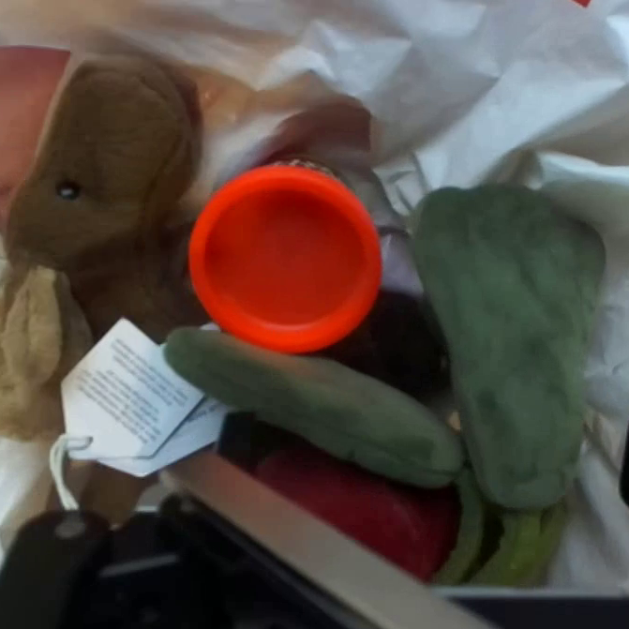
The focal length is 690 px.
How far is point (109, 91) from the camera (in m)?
0.177
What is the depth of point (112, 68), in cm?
17.7
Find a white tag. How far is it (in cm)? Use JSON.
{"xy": [128, 399], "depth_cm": 19.1}
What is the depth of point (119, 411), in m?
0.191
